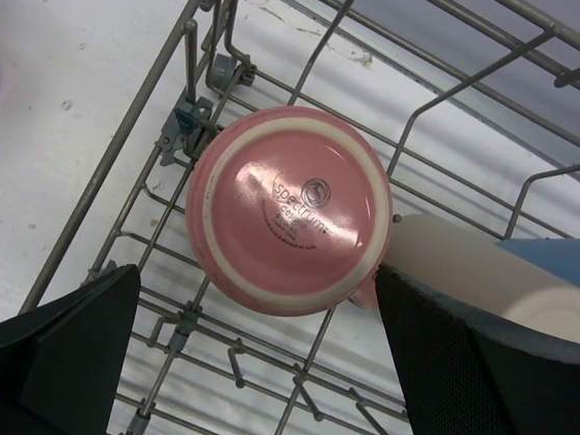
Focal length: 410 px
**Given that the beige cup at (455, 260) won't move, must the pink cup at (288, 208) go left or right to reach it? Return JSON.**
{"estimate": "right"}

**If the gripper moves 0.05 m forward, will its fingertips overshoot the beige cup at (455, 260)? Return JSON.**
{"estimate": true}

